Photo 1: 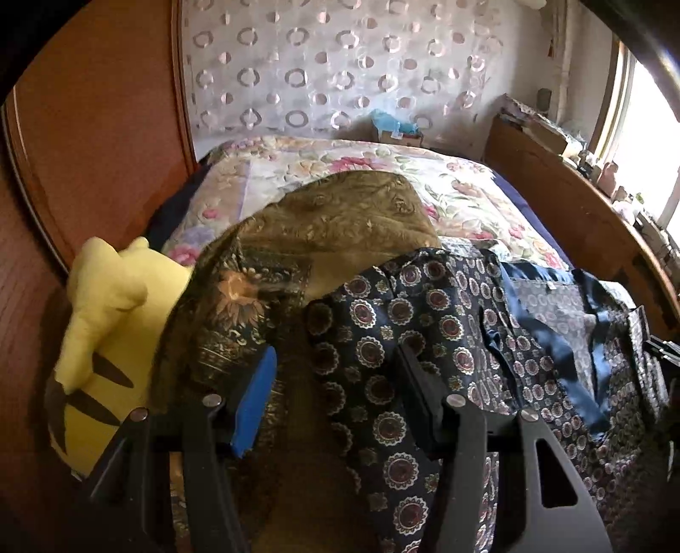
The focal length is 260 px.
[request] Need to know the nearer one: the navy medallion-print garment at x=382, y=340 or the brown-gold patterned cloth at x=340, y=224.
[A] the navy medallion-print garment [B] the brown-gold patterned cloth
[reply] A
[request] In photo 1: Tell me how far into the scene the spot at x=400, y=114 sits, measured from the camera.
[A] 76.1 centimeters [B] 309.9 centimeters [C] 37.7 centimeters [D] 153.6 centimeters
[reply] D
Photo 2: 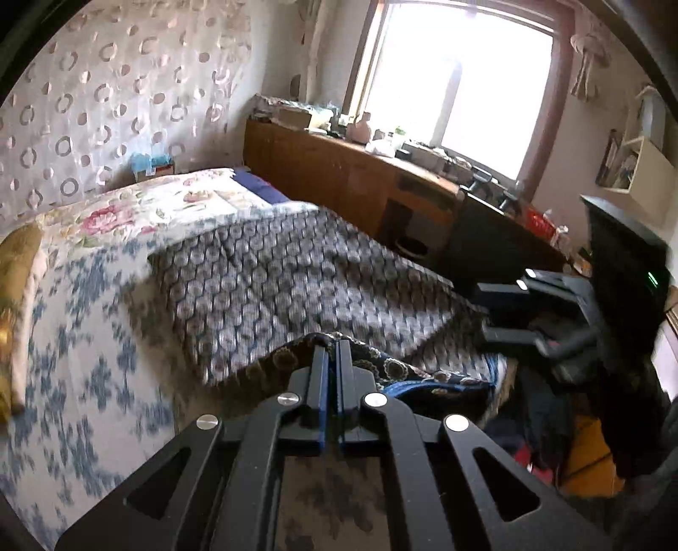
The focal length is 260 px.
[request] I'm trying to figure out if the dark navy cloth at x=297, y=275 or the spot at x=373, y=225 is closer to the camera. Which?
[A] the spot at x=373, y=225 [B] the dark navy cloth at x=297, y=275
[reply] B
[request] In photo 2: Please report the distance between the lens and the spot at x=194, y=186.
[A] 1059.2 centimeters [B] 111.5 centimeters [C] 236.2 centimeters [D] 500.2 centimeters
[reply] B
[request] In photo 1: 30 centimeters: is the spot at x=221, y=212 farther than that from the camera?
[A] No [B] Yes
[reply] B
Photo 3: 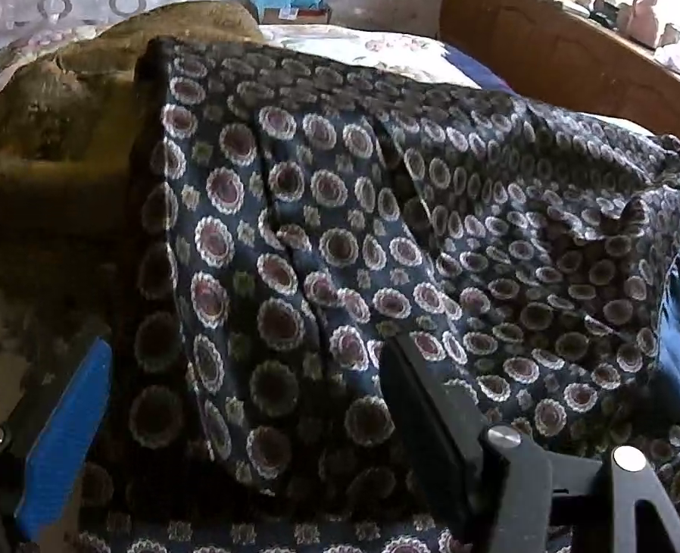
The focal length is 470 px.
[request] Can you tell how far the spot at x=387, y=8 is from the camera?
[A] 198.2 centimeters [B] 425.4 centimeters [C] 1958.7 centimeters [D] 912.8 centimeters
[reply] A
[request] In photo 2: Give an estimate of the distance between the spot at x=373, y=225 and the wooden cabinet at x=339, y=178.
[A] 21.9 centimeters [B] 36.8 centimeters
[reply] B
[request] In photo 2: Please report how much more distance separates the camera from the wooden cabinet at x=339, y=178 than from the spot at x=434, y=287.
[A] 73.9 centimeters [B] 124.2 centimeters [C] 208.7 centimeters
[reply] B
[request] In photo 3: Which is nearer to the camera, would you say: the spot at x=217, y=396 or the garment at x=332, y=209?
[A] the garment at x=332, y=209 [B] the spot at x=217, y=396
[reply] B
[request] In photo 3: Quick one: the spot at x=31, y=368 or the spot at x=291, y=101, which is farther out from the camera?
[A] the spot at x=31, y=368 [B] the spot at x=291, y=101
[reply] B
